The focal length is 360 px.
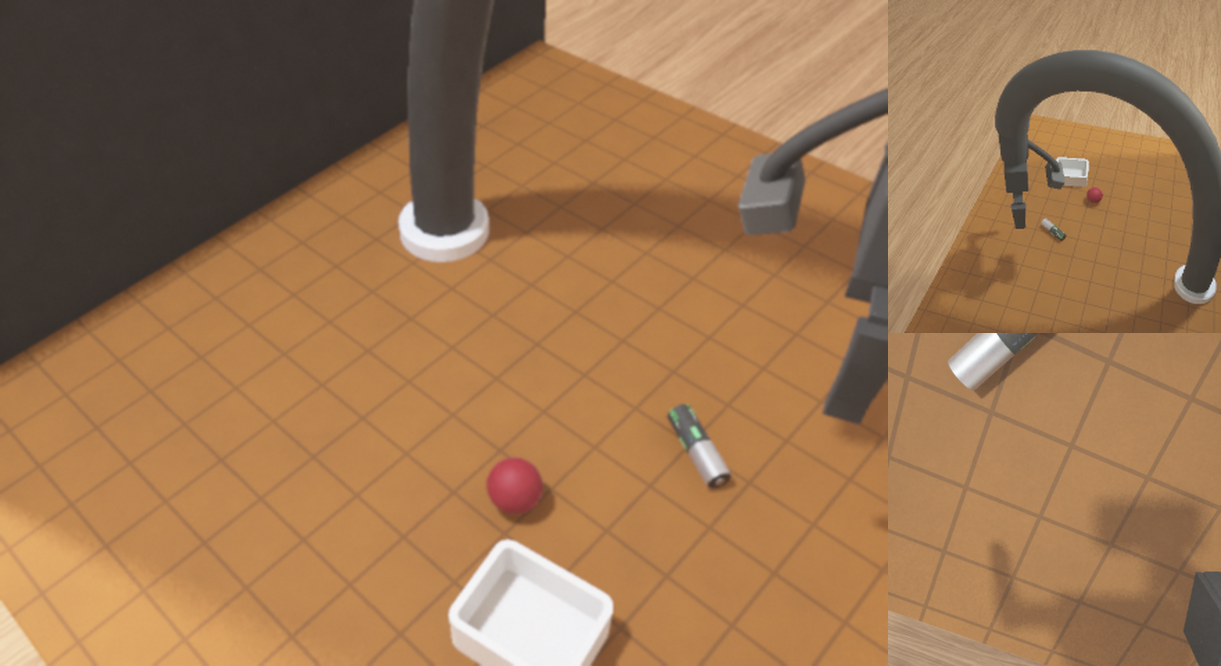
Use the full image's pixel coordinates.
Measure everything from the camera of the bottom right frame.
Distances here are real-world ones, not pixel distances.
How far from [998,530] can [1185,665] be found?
0.189 meters

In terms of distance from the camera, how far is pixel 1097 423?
22.2cm

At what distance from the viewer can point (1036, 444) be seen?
228 millimetres

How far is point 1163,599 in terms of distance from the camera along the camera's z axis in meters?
0.269

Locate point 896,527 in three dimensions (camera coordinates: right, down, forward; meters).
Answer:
(-0.113, 0.020, 0.255)

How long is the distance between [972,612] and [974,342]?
0.196 m

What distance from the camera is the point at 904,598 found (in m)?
0.278

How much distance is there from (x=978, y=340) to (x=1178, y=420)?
12.5 cm

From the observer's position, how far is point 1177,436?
223mm

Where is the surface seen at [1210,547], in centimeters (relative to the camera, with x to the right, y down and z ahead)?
(10.9, 3.4, 25.1)

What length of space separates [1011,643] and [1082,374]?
0.212 m

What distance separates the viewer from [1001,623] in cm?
28.4

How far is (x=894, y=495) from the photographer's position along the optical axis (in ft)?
0.806

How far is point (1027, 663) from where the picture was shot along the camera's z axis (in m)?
1.293

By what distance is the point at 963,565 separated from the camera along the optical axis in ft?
0.868

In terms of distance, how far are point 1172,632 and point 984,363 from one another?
0.775 feet

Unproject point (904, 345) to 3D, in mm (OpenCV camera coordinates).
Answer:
(-88, -90, 209)

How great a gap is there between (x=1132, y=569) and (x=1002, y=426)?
0.446ft
